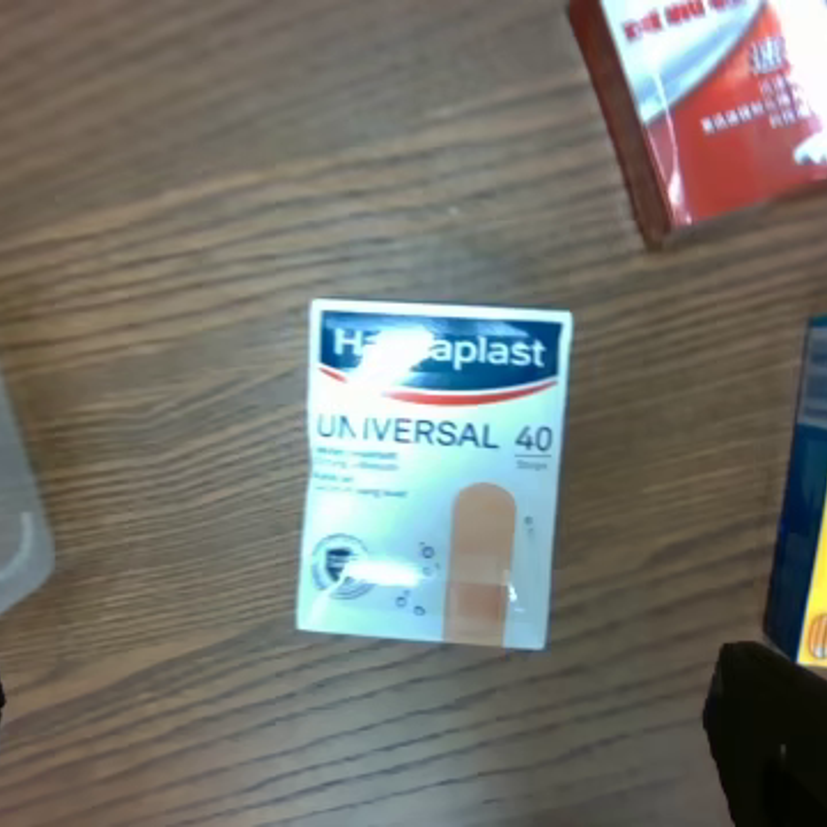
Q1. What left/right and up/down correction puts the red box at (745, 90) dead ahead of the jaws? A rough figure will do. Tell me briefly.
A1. Just 12 centimeters to the right and 7 centimeters up.

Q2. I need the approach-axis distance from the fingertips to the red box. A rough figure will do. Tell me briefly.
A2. Around 17 centimeters forward.

